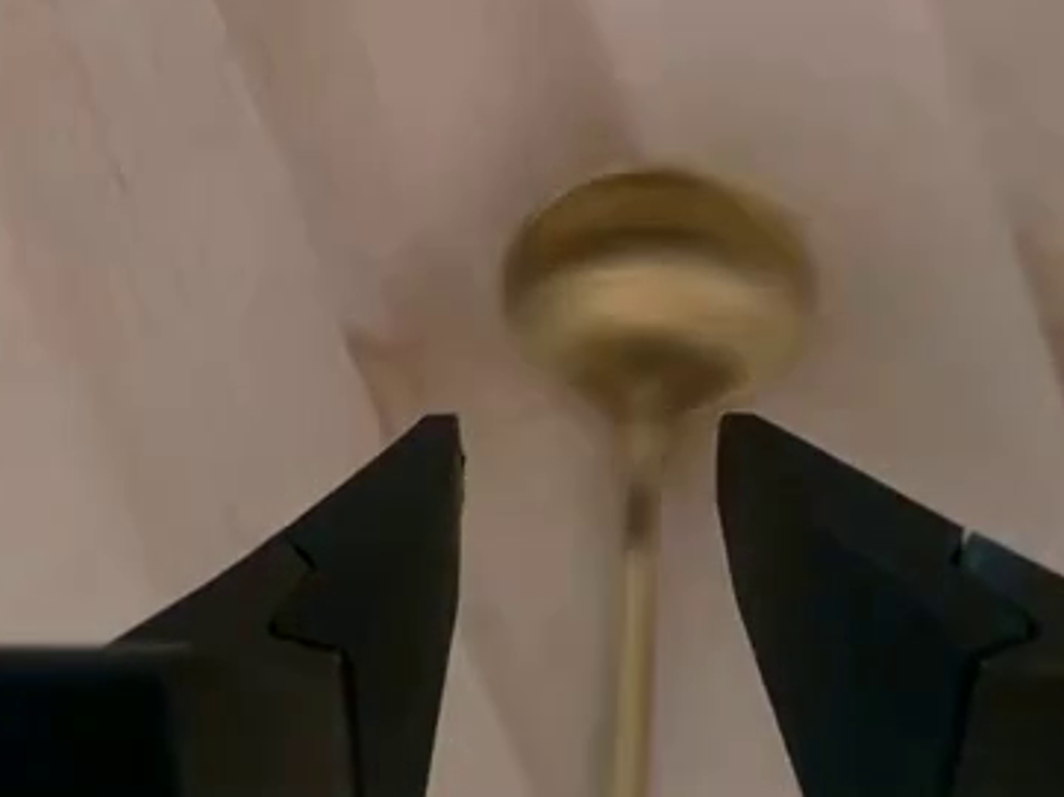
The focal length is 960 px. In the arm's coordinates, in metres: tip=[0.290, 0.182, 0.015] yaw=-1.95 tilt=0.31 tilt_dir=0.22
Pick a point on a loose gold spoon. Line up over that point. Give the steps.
Loose gold spoon: pixel (659, 280)
Where the gripper would land: (623, 402)
Offset right in the image ≈ 0.005 m
Offset up in the image ≈ 0.018 m
Image right, in the arm's axes = (cos(yaw), sin(yaw)) = (cos(-1.95), sin(-1.95)) = (-0.370, -0.929)
Image up, in the arm's axes = (-sin(yaw), cos(yaw)) = (0.929, -0.370)
Move = offset right × image right + offset up × image up = 0.005 × (-0.370, -0.929) + 0.018 × (0.929, -0.370) = (0.015, -0.011) m
Target = tip + move = (0.290, 0.182) + (0.015, -0.011) = (0.305, 0.171) m
Distance to move = √(0.015² + (-0.011)²) = 0.019 m
Lined up before the move (within 0.02 m)? 0.019 < 0.02, so yes
